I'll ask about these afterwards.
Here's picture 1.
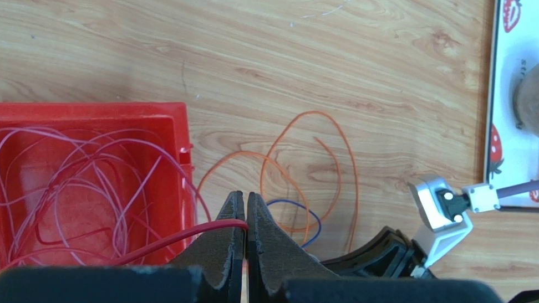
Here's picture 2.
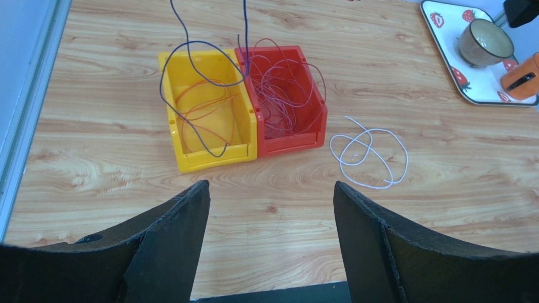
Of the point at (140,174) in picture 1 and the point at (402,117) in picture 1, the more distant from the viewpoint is the point at (402,117) in picture 1.
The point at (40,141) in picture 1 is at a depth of 243 millimeters.
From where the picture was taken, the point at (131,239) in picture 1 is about 275 millimeters away.
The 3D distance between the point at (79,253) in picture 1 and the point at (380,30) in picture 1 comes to 379 millimeters.
